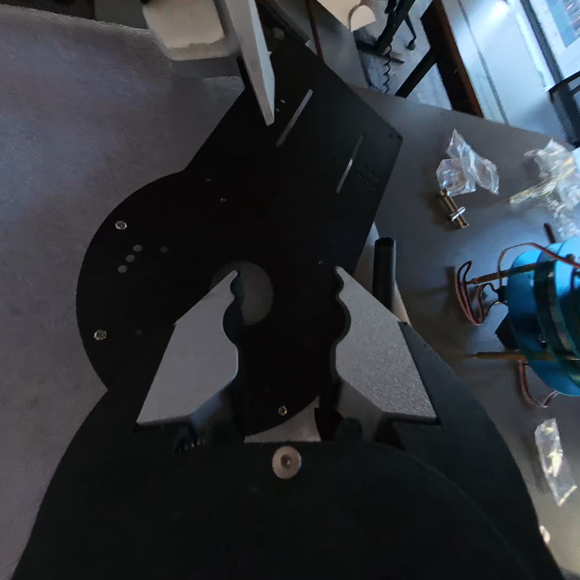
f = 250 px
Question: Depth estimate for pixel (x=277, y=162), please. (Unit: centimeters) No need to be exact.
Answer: 17 centimetres

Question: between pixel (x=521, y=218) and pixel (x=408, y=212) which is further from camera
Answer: pixel (x=521, y=218)

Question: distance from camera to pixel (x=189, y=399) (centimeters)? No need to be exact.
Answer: 7 centimetres

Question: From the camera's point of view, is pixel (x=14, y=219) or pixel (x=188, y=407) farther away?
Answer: pixel (x=14, y=219)

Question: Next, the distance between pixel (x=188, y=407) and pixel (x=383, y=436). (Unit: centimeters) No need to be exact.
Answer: 5 centimetres

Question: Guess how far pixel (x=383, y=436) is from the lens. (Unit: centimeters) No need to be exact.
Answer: 6 centimetres

